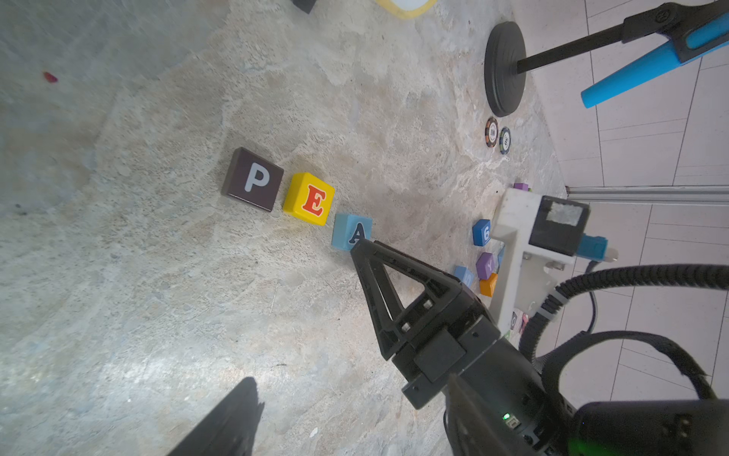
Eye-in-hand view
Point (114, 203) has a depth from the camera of 0.130 meters.
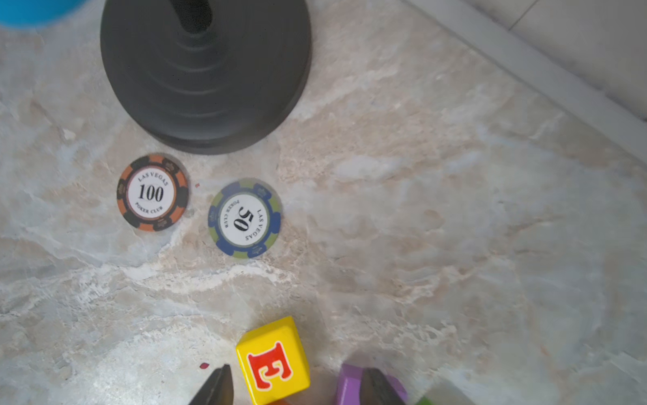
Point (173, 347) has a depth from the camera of 0.139 meters.
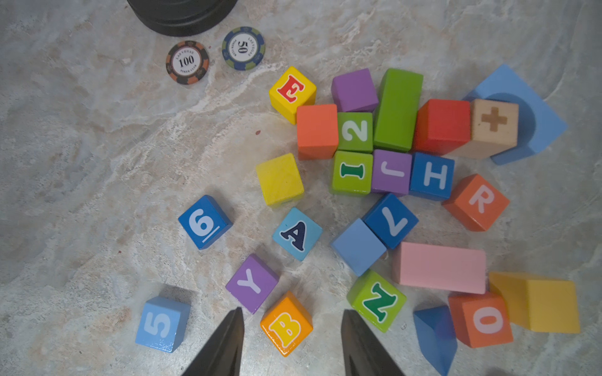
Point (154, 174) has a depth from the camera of 0.194 meters.
